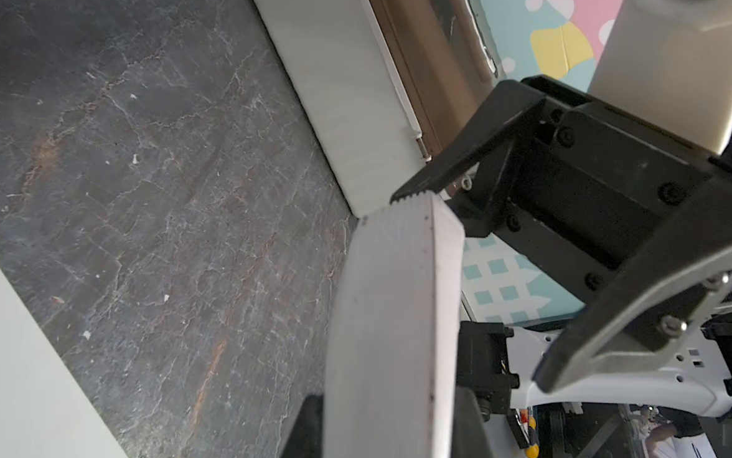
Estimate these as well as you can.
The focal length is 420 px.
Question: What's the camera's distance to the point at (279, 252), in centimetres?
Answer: 41.1 cm.

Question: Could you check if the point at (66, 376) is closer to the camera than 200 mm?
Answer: No.

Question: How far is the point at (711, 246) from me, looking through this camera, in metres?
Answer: 0.124 m.

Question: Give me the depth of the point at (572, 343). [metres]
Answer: 0.129 m.

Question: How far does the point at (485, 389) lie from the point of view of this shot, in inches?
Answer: 16.8 in.

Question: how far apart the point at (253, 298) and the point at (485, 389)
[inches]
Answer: 9.5 in.

